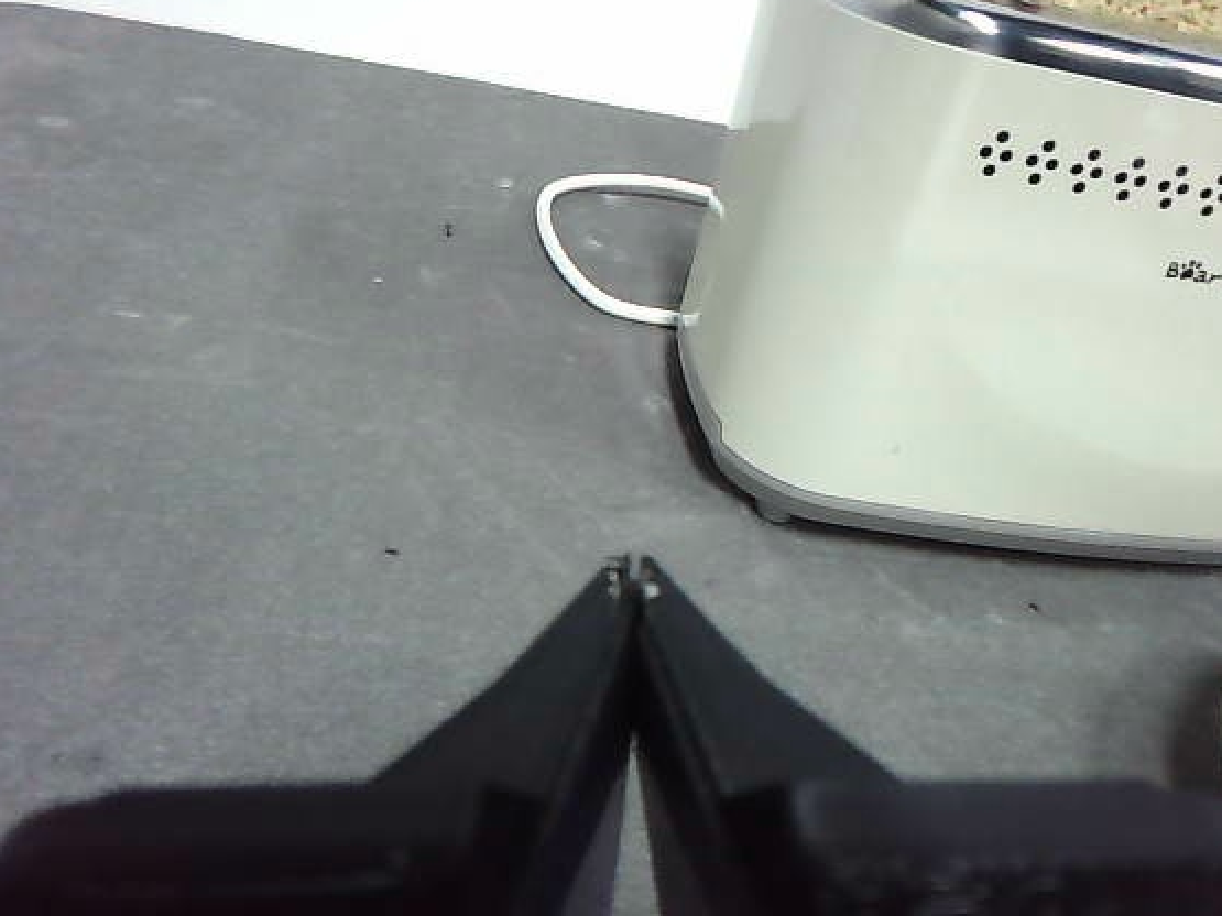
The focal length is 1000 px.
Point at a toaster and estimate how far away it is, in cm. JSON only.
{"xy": [1002, 289], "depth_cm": 29.6}
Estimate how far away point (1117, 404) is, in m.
0.319
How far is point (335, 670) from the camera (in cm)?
26.5
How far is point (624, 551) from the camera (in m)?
0.330
